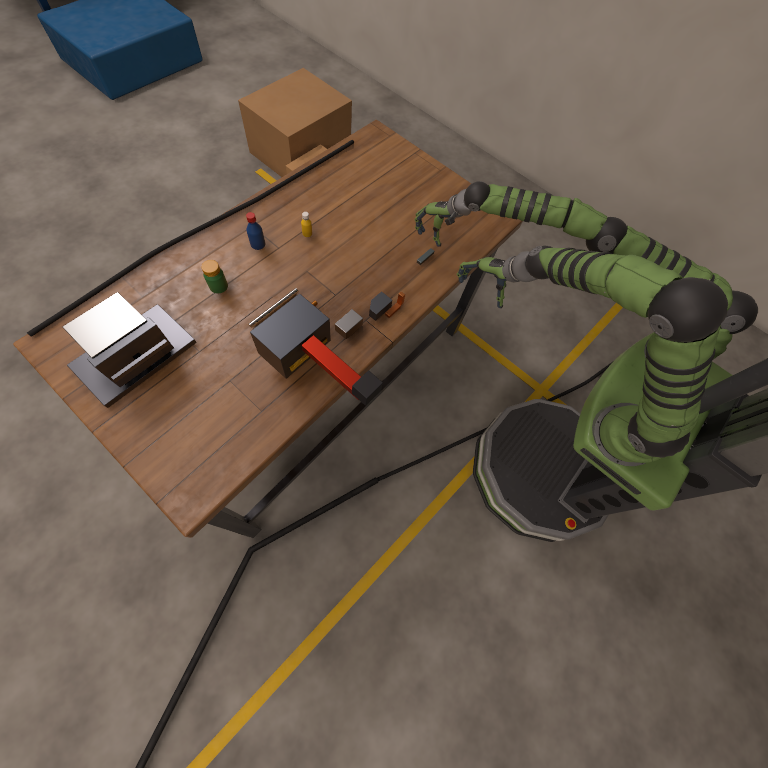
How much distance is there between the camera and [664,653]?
177.4cm

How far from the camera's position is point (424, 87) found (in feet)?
10.013

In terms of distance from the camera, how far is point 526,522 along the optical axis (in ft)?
5.563

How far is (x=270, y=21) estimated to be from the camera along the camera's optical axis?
350.2 centimetres

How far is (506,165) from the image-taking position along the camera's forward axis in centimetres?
301.8

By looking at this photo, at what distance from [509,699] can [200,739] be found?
1209 mm

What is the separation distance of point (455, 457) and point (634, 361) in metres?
1.011

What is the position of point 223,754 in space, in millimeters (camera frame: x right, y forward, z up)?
(-595, 1496, -1375)

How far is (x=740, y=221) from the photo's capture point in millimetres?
2292

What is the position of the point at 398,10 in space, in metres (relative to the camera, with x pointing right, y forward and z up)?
(0.101, 2.801, 2.594)

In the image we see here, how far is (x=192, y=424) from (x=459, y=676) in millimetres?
1485

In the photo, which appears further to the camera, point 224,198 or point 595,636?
point 224,198

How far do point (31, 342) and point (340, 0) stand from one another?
341.0cm

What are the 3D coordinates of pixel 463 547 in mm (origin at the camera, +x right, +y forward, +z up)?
(370, 1876, -761)

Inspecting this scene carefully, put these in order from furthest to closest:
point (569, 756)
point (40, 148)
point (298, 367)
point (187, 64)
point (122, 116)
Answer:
point (187, 64), point (122, 116), point (40, 148), point (569, 756), point (298, 367)

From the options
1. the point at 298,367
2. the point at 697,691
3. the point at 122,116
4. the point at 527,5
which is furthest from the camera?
the point at 122,116

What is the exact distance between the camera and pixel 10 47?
9.937 ft

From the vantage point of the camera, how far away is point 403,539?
185.9 cm

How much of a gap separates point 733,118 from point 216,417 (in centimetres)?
280.1

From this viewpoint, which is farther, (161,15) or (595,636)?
(161,15)

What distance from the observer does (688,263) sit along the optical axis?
106.1 centimetres

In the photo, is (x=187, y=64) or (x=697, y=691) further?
(x=187, y=64)

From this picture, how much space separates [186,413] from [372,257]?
805 mm
